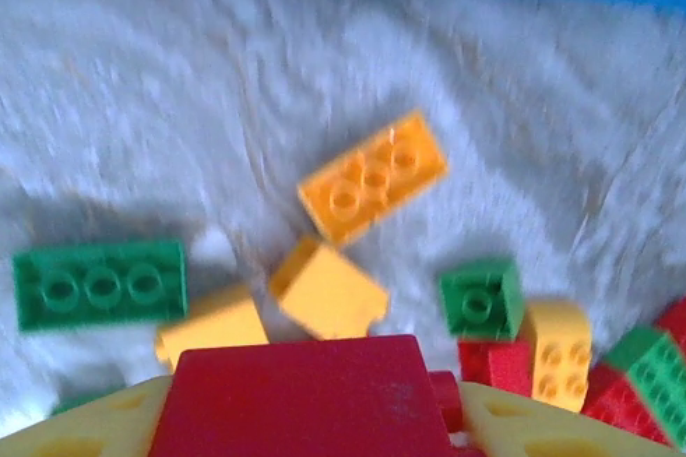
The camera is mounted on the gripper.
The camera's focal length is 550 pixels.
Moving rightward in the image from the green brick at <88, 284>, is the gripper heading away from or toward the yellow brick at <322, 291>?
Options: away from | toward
toward
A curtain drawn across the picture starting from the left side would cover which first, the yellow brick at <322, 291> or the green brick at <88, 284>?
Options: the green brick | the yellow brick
the green brick
